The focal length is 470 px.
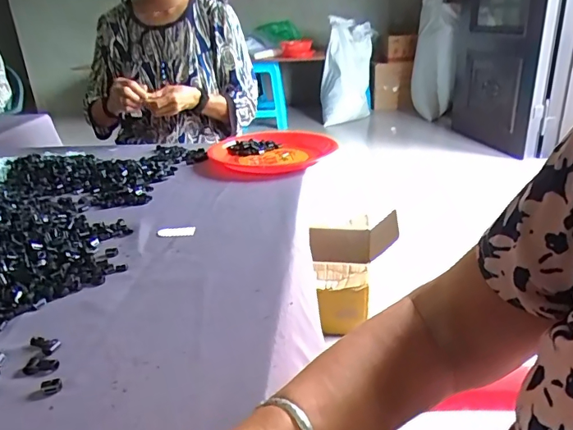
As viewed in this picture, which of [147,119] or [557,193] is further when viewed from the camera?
[147,119]

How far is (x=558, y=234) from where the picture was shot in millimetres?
261

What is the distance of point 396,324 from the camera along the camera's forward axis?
1.173 ft

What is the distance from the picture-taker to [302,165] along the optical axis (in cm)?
88.9

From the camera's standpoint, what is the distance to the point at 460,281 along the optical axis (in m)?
0.356

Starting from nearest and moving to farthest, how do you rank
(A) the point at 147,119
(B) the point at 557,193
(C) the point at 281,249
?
(B) the point at 557,193 < (C) the point at 281,249 < (A) the point at 147,119

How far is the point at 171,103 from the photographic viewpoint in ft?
3.598

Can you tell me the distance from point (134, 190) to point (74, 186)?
0.118 m

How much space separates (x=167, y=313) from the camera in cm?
47.6

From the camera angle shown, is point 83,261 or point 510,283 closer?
point 510,283

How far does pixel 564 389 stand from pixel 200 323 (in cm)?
32.8

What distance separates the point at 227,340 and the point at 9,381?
0.608 feet

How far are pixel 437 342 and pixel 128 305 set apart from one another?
1.036 ft

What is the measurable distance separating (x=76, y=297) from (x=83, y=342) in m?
0.084

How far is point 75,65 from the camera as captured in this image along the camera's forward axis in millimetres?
2611

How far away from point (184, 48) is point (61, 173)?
2.067ft

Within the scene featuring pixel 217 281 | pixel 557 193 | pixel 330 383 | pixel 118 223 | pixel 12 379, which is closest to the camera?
pixel 557 193

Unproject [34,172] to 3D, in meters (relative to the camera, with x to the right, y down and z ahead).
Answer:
(-0.470, -0.079, 0.868)

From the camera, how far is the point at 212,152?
97.2cm

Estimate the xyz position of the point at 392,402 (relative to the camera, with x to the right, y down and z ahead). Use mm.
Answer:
(76, 134, 334)

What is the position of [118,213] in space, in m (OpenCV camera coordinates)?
(-0.256, -0.002, 0.713)

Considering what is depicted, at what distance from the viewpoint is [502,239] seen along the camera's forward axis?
0.297 m

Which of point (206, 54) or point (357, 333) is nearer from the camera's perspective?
point (357, 333)
